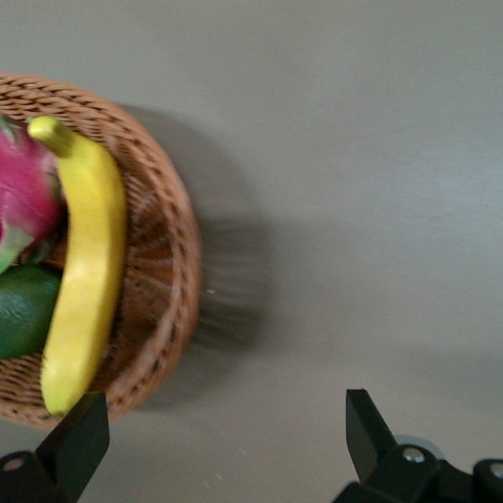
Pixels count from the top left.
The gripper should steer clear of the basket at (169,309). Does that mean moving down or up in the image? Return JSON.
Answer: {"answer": "down"}
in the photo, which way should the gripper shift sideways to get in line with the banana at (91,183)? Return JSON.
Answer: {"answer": "left"}
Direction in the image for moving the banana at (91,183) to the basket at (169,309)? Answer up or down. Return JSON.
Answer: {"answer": "down"}
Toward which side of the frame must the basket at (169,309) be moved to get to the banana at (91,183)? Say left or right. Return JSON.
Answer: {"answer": "left"}
